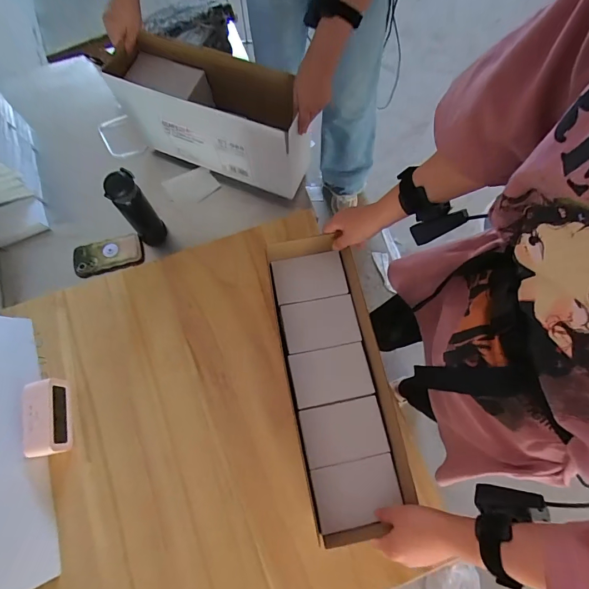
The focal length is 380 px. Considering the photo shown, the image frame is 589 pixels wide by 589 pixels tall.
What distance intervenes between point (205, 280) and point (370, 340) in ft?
1.348

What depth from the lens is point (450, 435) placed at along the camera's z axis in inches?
21.93

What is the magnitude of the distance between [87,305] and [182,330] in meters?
0.221

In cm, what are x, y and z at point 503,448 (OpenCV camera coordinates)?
(25.4, 18.7, 45.9)

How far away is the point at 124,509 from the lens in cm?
72.5

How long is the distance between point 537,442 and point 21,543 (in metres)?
0.835

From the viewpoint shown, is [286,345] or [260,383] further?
[260,383]

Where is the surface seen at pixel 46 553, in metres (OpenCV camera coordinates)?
(-0.451, 0.470, 0.685)

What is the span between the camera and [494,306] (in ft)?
1.332

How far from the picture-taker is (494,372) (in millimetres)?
394

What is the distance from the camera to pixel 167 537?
71.0 cm

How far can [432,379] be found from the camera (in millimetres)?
506

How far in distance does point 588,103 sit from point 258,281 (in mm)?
700

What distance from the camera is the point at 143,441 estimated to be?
2.527 ft

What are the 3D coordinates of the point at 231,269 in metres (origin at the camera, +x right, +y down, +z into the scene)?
(-0.145, -0.058, 0.869)

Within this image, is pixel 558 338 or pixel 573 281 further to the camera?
pixel 558 338

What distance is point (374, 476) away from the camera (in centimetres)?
56.3

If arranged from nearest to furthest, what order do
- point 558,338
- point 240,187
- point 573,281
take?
point 573,281, point 558,338, point 240,187

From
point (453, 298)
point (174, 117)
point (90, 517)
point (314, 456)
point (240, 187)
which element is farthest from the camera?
point (240, 187)

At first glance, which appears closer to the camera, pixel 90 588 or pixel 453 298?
pixel 453 298

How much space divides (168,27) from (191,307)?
0.744m

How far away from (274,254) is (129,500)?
55.3 centimetres

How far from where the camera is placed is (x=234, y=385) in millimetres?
809
